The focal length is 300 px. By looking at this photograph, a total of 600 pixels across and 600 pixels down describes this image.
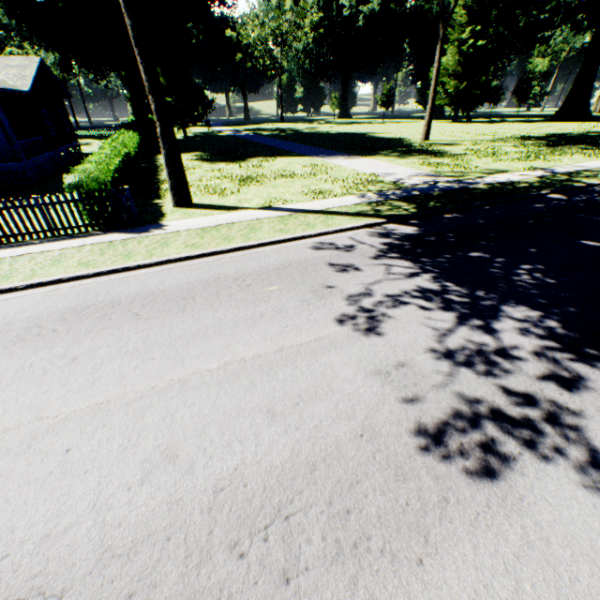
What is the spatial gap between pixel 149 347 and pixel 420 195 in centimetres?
1176

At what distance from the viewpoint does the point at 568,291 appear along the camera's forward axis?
247 inches

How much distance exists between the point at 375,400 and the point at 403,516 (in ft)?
4.50

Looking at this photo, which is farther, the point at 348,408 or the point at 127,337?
the point at 127,337

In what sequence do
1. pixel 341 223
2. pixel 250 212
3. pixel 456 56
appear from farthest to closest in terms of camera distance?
pixel 456 56 > pixel 250 212 > pixel 341 223

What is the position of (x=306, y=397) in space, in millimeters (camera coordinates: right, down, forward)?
(85, 1351, 4176)

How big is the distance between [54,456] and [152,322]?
103 inches

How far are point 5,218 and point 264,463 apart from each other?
36.0 feet

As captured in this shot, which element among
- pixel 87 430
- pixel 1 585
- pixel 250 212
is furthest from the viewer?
pixel 250 212

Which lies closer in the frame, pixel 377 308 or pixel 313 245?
pixel 377 308

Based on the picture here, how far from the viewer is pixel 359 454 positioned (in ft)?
11.4

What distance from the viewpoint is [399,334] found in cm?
526

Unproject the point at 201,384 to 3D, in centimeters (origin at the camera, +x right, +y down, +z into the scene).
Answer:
(-145, 125, 441)

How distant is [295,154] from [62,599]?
2622 centimetres

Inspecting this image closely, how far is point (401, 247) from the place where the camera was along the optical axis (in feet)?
27.6

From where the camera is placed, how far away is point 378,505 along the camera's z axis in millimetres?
3031

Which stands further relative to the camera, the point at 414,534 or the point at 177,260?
the point at 177,260

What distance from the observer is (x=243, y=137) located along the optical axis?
38438 millimetres

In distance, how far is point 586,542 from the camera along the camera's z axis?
2762mm

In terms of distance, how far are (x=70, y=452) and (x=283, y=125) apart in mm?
65581

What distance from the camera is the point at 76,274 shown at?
730 centimetres

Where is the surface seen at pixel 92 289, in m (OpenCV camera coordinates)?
(-4.78, -0.25, 6.90)

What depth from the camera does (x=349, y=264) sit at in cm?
758
